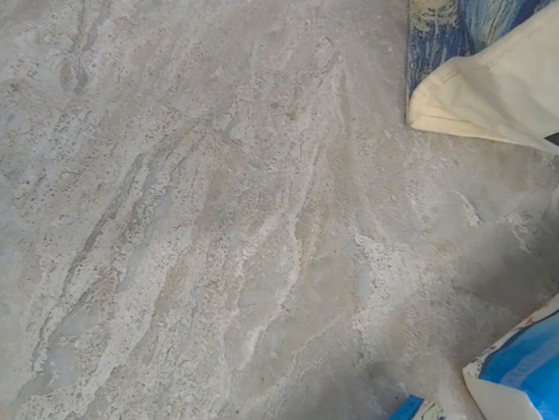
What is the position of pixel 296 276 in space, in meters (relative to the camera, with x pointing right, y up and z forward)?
(0.010, -0.039, 0.277)

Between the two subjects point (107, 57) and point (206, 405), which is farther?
point (107, 57)

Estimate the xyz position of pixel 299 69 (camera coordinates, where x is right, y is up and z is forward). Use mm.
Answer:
(14, 94, 311)

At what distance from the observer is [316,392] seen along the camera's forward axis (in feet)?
0.863

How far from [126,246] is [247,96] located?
0.122 metres

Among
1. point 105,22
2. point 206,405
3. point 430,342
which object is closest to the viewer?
point 206,405

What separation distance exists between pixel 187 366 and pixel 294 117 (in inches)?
6.43

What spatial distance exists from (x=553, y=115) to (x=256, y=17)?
0.202m

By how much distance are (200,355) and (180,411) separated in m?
0.030

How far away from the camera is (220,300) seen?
0.269 meters

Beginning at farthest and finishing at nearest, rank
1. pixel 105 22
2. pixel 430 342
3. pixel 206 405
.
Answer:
pixel 105 22
pixel 430 342
pixel 206 405

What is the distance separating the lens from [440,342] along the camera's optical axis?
0.278m

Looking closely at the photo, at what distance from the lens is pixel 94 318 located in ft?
0.849

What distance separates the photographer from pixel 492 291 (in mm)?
290

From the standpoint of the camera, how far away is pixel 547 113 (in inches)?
9.52

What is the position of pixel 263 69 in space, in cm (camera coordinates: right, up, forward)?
(-1.2, 9.3, 30.8)

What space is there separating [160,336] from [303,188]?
0.401 feet

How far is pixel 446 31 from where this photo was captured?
0.978 ft

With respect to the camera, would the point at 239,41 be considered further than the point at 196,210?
Yes

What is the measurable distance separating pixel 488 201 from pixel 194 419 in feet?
0.753

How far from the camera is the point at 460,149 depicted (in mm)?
310

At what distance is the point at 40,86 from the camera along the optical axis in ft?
0.939

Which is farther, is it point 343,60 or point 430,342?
point 343,60
